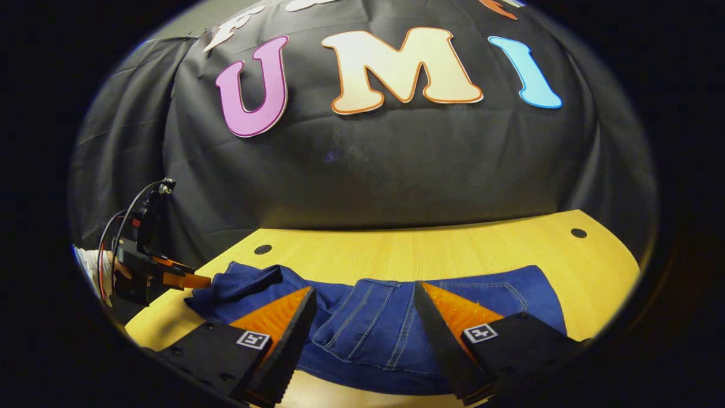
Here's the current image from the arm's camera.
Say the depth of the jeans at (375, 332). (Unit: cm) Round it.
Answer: 20 centimeters
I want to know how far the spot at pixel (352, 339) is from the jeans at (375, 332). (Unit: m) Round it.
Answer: 0.03 meters
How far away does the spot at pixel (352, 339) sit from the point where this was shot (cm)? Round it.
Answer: 19 centimeters
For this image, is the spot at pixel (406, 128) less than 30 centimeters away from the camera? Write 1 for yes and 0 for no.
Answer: 0
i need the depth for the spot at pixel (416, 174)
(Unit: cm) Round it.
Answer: 45 centimeters
